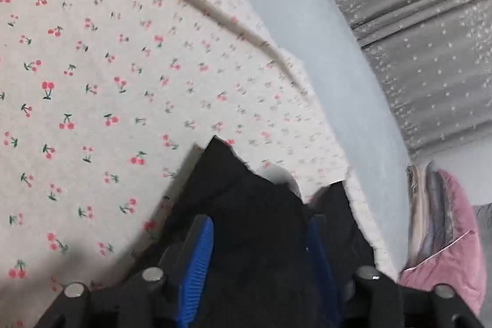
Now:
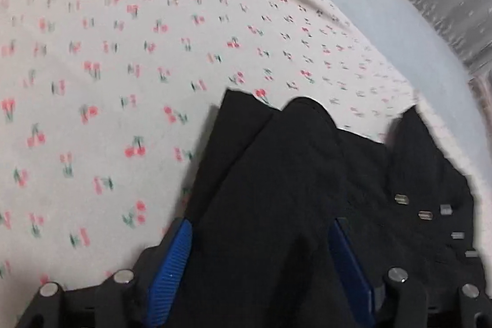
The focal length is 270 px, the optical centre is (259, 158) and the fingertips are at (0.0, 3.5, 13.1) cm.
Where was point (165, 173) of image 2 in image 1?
[154, 183]
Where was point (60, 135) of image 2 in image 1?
[86, 131]
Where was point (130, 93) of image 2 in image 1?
[143, 114]
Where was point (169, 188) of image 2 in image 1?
[154, 194]
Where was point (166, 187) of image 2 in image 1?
[152, 193]
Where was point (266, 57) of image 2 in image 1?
[242, 114]
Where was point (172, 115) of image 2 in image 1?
[167, 142]
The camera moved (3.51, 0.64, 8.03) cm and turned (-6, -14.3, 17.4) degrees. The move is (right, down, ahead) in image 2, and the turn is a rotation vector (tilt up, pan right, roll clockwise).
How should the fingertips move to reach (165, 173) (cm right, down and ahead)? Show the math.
Match in image 1: (154, 183)
Lens distortion: small
Without the rotation = (154, 183) rotated by (6, 14.3, -17.4) degrees = (233, 173)
Parallax in x = 233 − 165 = 68 px
Pixels from centre = 233 − 259 = -26 px
Depth = (focal length × move right − pixels from centre × move ahead) / parallax = (270 × 3.51 − (-26) × 8.03) / 68 = (947.7 − (-208.78)) / 68 = 1156.48 / 68 = 17.0 cm
Right of the camera ≈ -6.2 cm
Down from the camera ≈ 1.0 cm
From the fingertips = (right, down, depth) − fingertips = (-6.2, 1.0, 17.0) − (0.0, 3.5, 13.1) = (-6.2, -2.5, 3.9) cm
Between the fingers? no
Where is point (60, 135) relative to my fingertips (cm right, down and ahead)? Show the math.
Match in image 1: (86, 131)
Lens distortion: too large to triangulate
Estimated depth ≈ 14.7 cm
Right of the camera ≈ -13.5 cm
Down from the camera ≈ -1.6 cm
From the fingertips = (right, down, depth) − fingertips = (-13.5, -1.6, 14.7) − (0.0, 3.5, 13.1) = (-13.5, -5.1, 1.6) cm
Between the fingers? no
